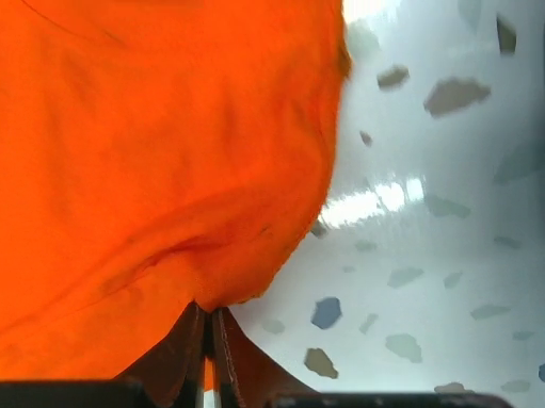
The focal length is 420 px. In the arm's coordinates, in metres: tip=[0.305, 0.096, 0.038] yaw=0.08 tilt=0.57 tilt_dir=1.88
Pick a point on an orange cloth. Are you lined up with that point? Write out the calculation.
Orange cloth: pixel (108, 160)
Spot straight below the gripper: (214, 294)
Offset right in the image ≈ -0.043 m
Offset up in the image ≈ 0.050 m
Image right, in the arm's axes = (cos(yaw), sin(yaw)) = (cos(0.08), sin(0.08)) = (0.997, 0.080)
Image up, in the arm's axes = (-sin(yaw), cos(yaw)) = (-0.080, 0.997)
Move = offset right * image right + offset up * image up = -0.043 * (0.997, 0.080) + 0.050 * (-0.080, 0.997) = (-0.047, 0.046) m
New position = tip + move = (0.305, 0.096) + (-0.047, 0.046) = (0.258, 0.142) m
Length of the move = sqrt((-0.047)^2 + 0.046^2) = 0.066 m
Lined up (within 0.02 m)? 0.066 >= 0.02, so no
